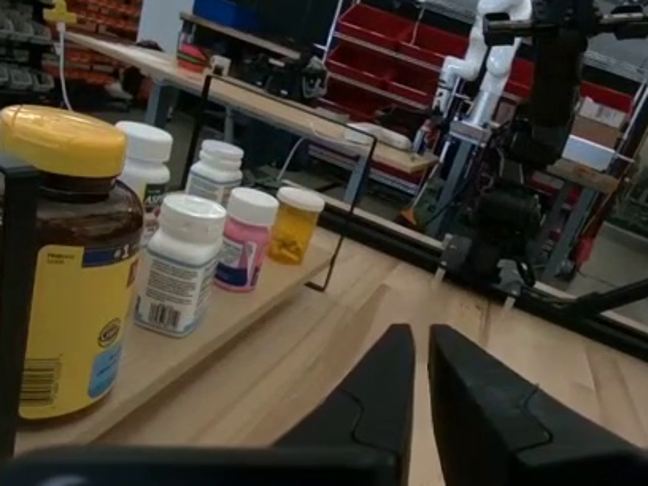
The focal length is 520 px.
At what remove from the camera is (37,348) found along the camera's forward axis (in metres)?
0.228

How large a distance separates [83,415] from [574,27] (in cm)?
58.6

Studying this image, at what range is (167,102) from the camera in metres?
3.449

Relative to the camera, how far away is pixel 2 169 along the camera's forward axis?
0.544 feet

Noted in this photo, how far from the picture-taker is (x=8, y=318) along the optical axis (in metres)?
0.184

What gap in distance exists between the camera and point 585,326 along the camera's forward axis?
70.8 cm

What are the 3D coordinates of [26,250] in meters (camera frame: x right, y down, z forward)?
(-0.096, 0.003, 0.177)

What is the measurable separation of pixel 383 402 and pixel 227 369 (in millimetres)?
350

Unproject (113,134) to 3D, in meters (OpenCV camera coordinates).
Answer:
(-0.090, -0.047, 0.234)

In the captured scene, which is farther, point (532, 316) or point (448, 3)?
point (448, 3)

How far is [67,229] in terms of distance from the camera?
216mm

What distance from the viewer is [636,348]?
2.259 ft

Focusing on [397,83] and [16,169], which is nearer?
[16,169]

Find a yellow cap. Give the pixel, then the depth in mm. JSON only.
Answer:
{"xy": [62, 142], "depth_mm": 213}

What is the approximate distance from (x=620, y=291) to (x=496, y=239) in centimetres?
18.9

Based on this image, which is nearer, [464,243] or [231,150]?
[231,150]

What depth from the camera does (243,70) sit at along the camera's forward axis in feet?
10.912

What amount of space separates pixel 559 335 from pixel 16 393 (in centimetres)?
64.9
